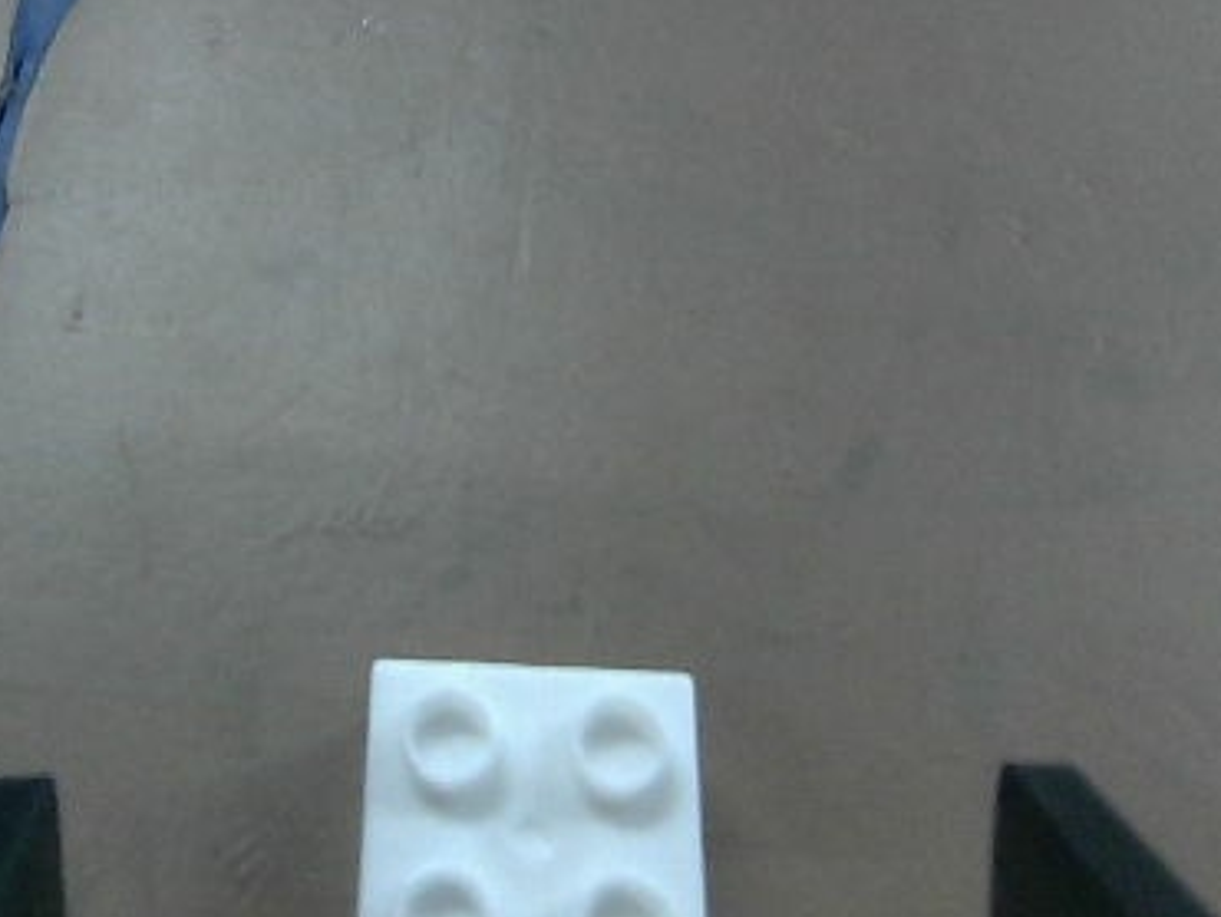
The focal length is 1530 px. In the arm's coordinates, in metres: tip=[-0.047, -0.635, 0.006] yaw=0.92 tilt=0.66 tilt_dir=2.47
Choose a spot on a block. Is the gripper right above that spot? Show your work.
Block: pixel (536, 875)
Where the gripper would land: (522, 820)
Error right in the image ≈ 0.000 m
Error up in the image ≈ -0.009 m
Image right, in the arm's axes = (cos(yaw), sin(yaw)) = (cos(0.92), sin(0.92)) = (0.606, 0.796)
Image up, in the arm's axes = (-sin(yaw), cos(yaw)) = (-0.796, 0.606)
Move = error right × image right + error up × image up = 0.000 × (0.606, 0.796) + (-0.009) × (-0.796, 0.606) = (0.007, -0.005) m
Target = tip + move = (-0.047, -0.635) + (0.007, -0.005) = (-0.040, -0.640) m
Length of the move = √(0.007² + (-0.005)²) = 0.009 m
Lined up (within 0.02 m)? 0.009 < 0.02, so yes
